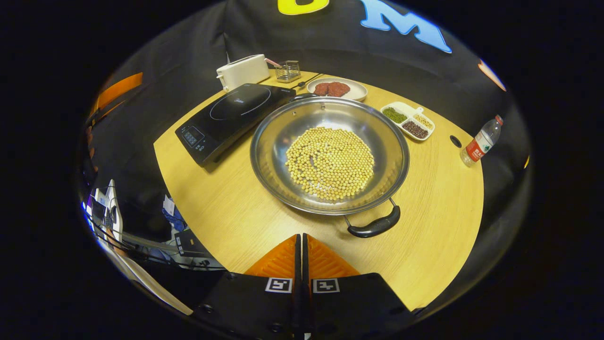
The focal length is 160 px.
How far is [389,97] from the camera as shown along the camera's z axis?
41.6 cm

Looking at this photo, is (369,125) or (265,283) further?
(369,125)

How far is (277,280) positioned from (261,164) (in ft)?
0.634

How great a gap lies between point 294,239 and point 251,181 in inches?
7.25

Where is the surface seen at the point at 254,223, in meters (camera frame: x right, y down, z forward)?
(-0.082, 0.095, 0.234)

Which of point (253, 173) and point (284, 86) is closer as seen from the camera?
point (253, 173)

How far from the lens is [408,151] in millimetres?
208

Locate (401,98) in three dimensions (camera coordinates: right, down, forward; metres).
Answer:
(0.371, -0.320, 0.413)

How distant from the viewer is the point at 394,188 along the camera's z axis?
0.182 meters

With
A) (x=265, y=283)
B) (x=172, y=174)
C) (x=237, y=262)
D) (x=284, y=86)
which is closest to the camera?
(x=265, y=283)

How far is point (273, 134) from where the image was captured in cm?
28.1

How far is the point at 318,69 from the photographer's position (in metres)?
0.566

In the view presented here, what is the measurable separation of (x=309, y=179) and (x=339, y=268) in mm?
195

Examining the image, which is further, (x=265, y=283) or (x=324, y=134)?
(x=324, y=134)

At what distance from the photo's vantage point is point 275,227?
22.9 centimetres

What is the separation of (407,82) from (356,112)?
38.3cm

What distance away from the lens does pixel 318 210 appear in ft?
0.559

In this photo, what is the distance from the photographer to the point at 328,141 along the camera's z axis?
0.306 m

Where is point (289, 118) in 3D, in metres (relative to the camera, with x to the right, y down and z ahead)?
(-0.030, -0.134, 0.299)

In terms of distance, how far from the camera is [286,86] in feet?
1.650

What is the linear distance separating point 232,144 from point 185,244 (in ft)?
2.204

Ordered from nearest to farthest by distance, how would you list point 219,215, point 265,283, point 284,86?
point 265,283, point 219,215, point 284,86

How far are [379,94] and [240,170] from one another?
21.27 inches
